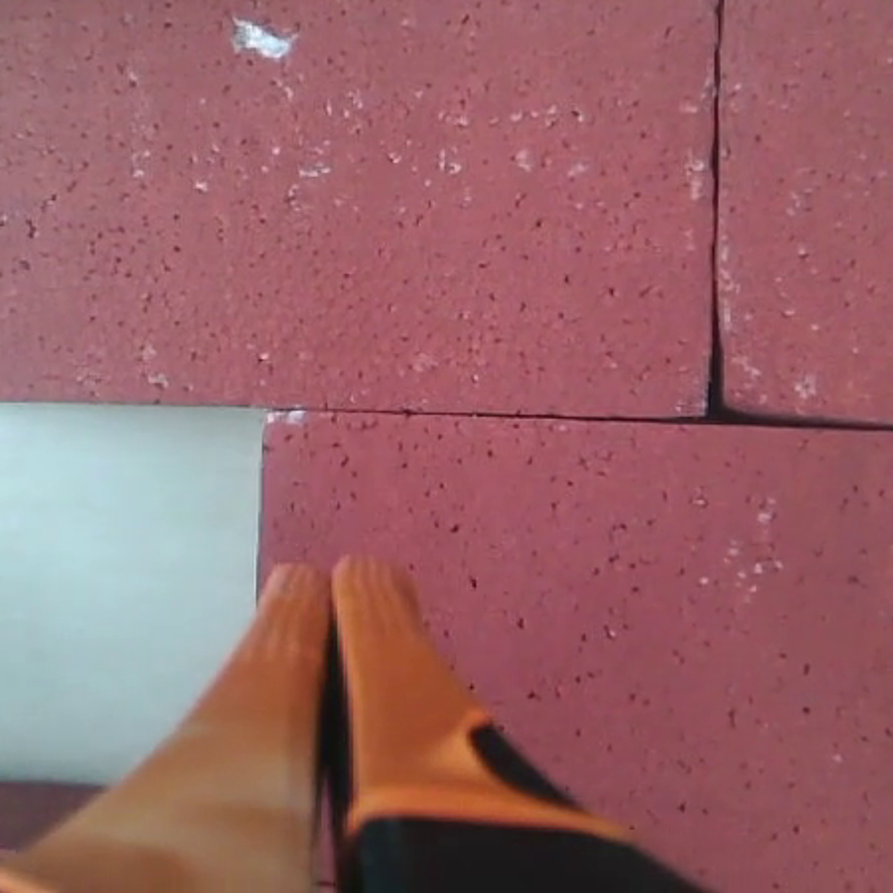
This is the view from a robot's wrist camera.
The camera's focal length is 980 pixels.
How far do I need to slide sideways to line up with the propped dark-red paver at 848,179? Measure in cm. Leave out the unit. Use signs: + is left.
-12.5
How far ahead of your fingertips is the propped dark-red paver at 848,179, counting only the way the gripper faces? Measure in cm. Leave out the unit.
13.7
Along the gripper's own up/down axis, how far is the propped dark-red paver at 848,179 from the gripper's pointing line? Measure in cm. Leave out the unit. Use signs: + is down.
-3.3
What planar nudge makes the fingers point straight at the brick at 407,187? Measure in cm. Leave out the unit. Count left and down as positive.
[-2.0, -2.9]
